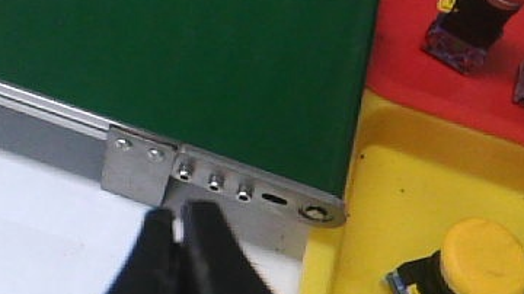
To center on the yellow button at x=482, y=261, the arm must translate right.
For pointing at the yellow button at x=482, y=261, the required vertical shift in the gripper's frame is down.
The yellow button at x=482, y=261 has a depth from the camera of 29.8 cm.
